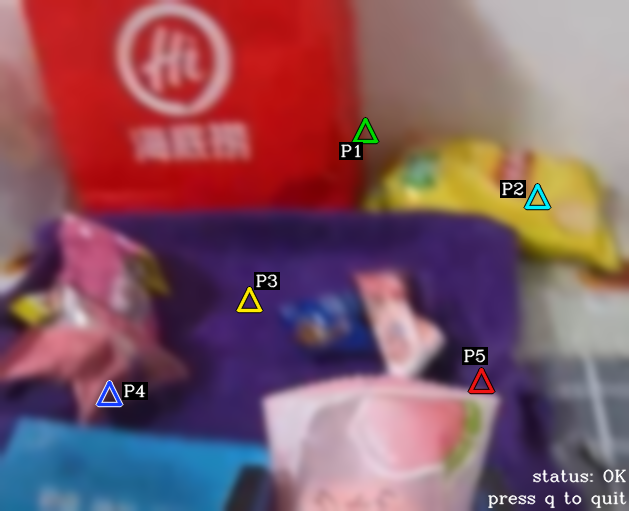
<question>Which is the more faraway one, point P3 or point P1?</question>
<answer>point P1</answer>
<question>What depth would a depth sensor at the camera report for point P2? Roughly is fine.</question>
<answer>41 centimetres</answer>
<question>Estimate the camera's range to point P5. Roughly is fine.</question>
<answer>27 centimetres</answer>
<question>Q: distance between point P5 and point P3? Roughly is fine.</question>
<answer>18 centimetres</answer>
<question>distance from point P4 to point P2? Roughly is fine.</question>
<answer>32 centimetres</answer>
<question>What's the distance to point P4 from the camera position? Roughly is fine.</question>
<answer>29 centimetres</answer>
